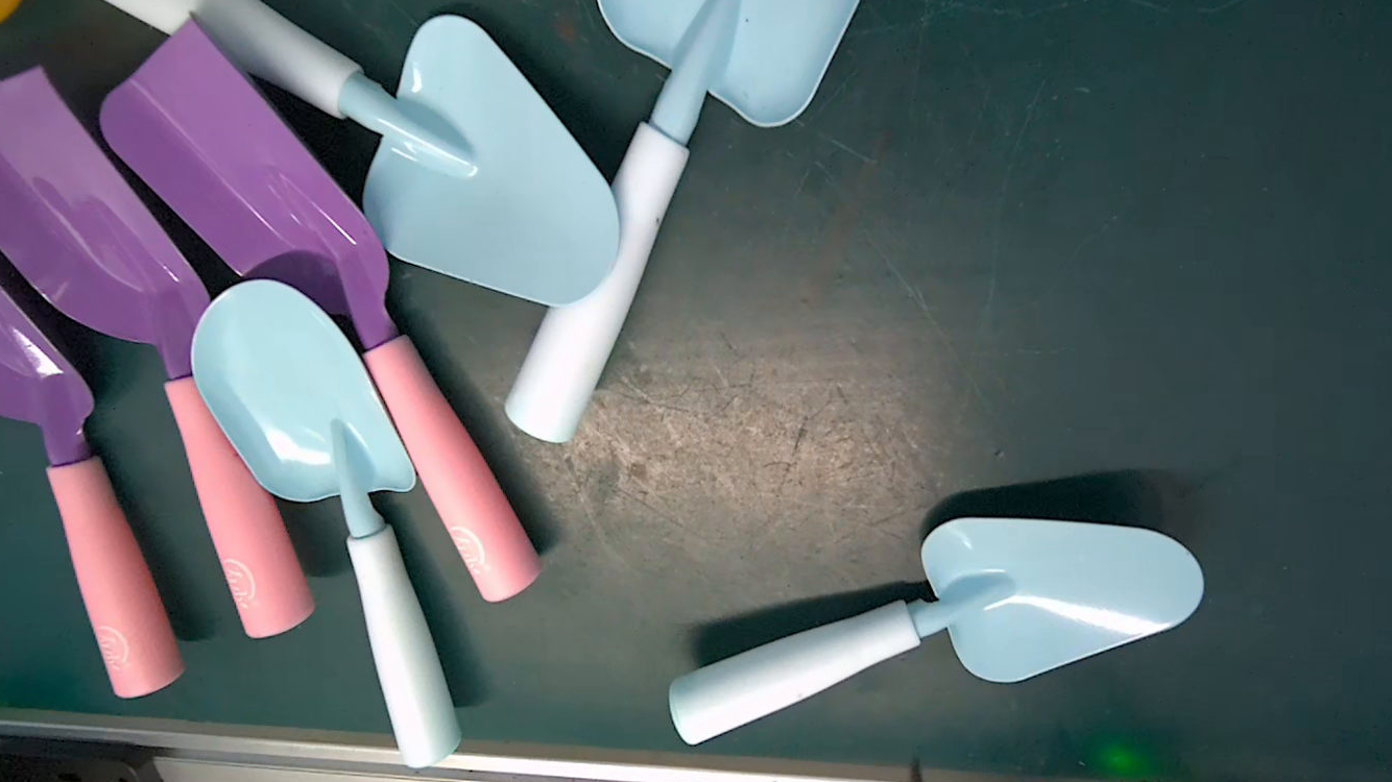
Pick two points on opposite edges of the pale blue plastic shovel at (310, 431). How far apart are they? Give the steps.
True size ≈ 16.2 cm
Endpoints: (231, 288), (441, 666)
Apparent size = √((441 - 231)² + (666 - 288)²) = 432 px
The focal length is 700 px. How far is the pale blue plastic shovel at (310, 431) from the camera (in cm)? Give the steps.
Depth = focal length · true size / apparent size = 700 · 16.2 / 432 = 26.2 cm
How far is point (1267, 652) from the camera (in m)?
0.27
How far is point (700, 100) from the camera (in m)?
0.21
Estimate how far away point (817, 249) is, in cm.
23.2
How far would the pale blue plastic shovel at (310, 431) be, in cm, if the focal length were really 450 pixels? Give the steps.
Depth = focal length · true size / apparent size = 450 · 16.2 / 432 = 16.9 cm
